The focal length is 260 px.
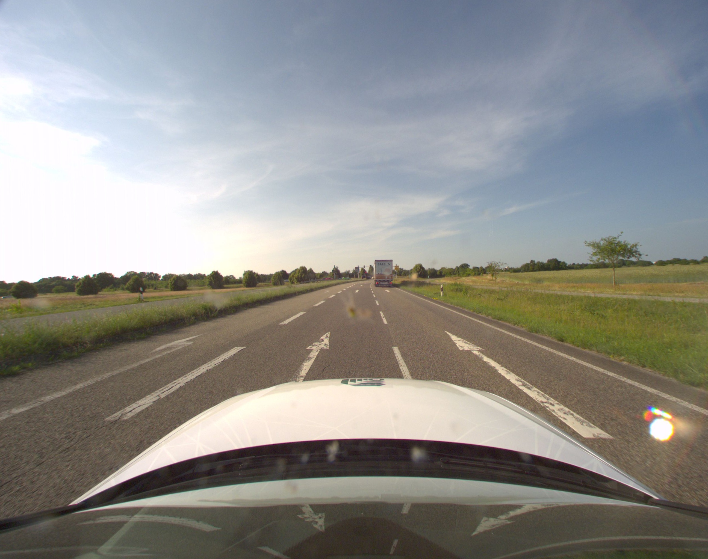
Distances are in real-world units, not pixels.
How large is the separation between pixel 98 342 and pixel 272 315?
17.4ft

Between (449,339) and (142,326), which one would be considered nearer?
(449,339)

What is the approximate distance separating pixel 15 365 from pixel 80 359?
2.60 feet

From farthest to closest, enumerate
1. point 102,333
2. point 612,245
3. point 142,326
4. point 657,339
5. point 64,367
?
point 612,245, point 142,326, point 102,333, point 657,339, point 64,367

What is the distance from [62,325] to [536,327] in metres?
11.6

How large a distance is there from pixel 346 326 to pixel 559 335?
17.9ft

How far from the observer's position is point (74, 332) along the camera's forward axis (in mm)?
6171

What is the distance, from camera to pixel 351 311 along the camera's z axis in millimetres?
11874

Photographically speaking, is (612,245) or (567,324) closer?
(567,324)

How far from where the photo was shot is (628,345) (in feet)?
16.3

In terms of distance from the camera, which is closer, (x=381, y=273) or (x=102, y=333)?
(x=102, y=333)

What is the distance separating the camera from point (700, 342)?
548cm

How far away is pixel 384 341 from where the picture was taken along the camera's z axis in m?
6.15

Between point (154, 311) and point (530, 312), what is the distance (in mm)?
13758

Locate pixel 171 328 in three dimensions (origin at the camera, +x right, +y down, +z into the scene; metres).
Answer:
(-5.93, 1.59, 8.38)

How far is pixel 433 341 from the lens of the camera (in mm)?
6295

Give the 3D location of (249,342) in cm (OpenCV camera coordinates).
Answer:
(-260, 152, 628)

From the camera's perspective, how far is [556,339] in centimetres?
620

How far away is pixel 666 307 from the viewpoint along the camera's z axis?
9.72 m

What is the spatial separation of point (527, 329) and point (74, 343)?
11.1 metres

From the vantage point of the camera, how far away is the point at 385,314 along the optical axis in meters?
10.5

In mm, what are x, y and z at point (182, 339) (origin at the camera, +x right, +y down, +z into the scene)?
(-4501, 1554, 6750)

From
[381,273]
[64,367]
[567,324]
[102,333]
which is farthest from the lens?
[381,273]
